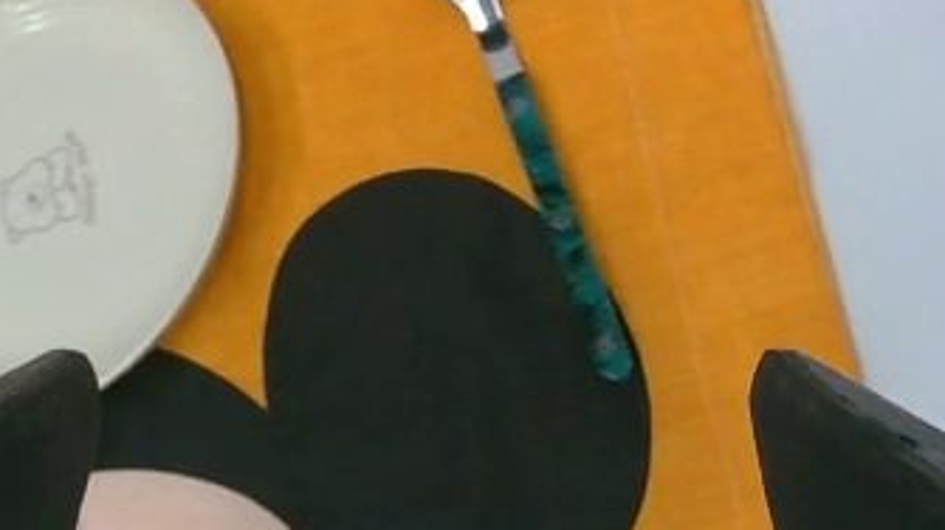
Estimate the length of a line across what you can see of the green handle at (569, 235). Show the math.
Real span ≈ 11.5 cm
Edges: (512, 78), (622, 380)
Span in the image = √((622 - 512)² + (380 - 78)²) = 321 px
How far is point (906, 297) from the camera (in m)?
0.343
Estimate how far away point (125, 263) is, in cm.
43.1
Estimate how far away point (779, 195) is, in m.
0.362
